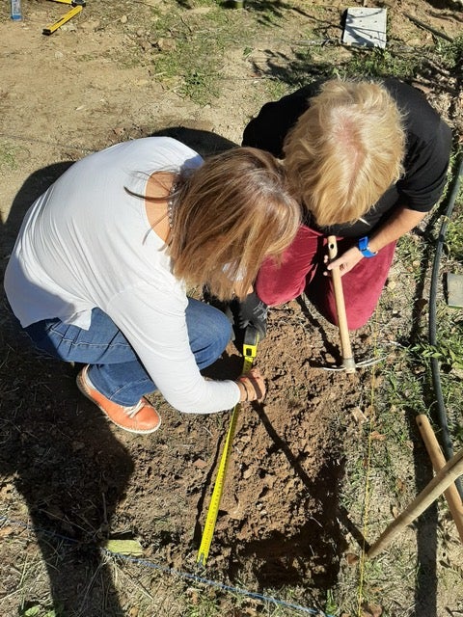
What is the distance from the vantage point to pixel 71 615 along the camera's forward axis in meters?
2.09

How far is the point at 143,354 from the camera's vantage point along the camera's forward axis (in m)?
1.75

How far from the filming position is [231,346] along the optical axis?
3.04m

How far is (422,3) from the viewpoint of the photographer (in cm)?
544

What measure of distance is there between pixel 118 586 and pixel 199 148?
3.05m

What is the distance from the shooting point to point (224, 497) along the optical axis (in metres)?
2.50

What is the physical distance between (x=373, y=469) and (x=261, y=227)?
1.69 metres

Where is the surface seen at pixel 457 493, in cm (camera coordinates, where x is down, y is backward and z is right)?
(80, -216, 98)

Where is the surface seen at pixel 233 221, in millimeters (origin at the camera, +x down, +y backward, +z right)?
(-248, -1423, 7)

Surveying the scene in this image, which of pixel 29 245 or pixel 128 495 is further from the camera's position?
pixel 128 495

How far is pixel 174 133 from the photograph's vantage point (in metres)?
4.05

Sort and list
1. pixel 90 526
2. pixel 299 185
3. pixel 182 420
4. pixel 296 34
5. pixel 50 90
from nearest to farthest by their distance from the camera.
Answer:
pixel 299 185, pixel 90 526, pixel 182 420, pixel 50 90, pixel 296 34

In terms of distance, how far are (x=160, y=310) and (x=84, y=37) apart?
14.0 ft

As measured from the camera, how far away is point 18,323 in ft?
7.59

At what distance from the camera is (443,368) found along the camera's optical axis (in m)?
2.96

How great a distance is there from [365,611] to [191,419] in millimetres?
1209

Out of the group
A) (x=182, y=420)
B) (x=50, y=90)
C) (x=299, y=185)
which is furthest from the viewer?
(x=50, y=90)

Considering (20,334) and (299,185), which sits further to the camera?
(20,334)

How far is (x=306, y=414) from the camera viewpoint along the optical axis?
277 cm

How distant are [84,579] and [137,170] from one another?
1.75m

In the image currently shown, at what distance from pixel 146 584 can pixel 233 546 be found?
0.43m

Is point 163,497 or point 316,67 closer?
point 163,497

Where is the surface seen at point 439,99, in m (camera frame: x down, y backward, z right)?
(-1.82, -4.37, 1.81)
